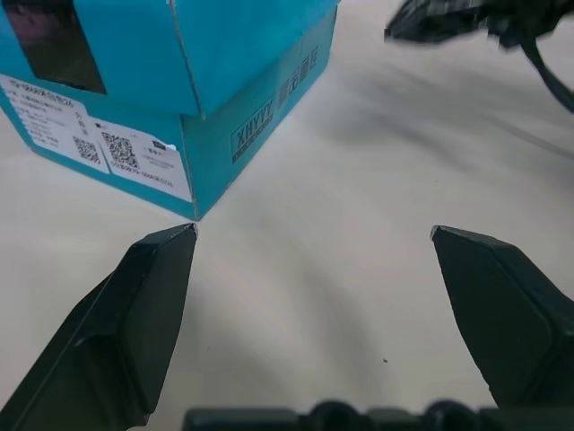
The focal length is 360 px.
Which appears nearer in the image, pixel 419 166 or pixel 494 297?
pixel 494 297

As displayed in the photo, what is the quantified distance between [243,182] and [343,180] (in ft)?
0.200

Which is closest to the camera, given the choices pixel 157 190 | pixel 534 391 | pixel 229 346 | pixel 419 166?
pixel 534 391

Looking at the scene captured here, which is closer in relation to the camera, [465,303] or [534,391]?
[534,391]

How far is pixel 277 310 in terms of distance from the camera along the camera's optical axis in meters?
0.157

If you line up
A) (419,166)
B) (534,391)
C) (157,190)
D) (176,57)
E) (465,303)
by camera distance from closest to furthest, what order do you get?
(534,391)
(465,303)
(176,57)
(157,190)
(419,166)

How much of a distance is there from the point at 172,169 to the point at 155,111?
0.102ft

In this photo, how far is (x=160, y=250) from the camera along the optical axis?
76mm

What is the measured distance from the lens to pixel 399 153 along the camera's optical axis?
0.235m

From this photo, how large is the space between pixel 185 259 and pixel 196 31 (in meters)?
0.075

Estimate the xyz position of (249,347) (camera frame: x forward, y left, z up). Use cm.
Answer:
(14.5, 1.5, -5.4)

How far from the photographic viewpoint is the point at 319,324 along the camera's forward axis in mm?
154

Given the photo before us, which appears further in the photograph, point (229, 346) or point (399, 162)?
point (399, 162)

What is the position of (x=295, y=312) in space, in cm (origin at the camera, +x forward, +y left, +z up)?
(15.6, -0.4, -4.2)

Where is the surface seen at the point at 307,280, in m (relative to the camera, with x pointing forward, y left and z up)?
(0.168, -0.010, -0.030)

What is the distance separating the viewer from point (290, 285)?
16.5 cm

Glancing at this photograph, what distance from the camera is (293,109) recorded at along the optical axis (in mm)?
261

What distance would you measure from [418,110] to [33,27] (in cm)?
24.1

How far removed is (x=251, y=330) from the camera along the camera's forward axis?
0.490ft

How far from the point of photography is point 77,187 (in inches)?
7.64

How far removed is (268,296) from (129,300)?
102 mm

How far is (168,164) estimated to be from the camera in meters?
0.164

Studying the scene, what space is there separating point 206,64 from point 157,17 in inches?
0.92
